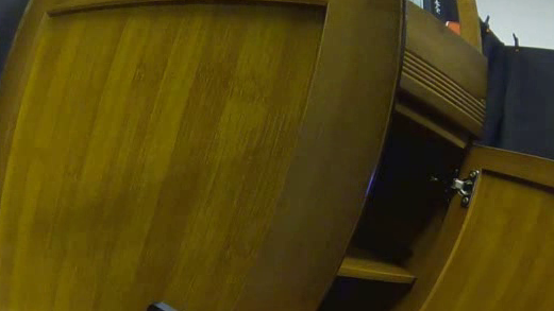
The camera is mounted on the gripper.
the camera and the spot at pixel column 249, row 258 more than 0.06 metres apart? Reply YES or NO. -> YES
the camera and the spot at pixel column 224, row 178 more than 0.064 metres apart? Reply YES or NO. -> YES
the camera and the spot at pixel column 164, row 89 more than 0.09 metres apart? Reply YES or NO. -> YES
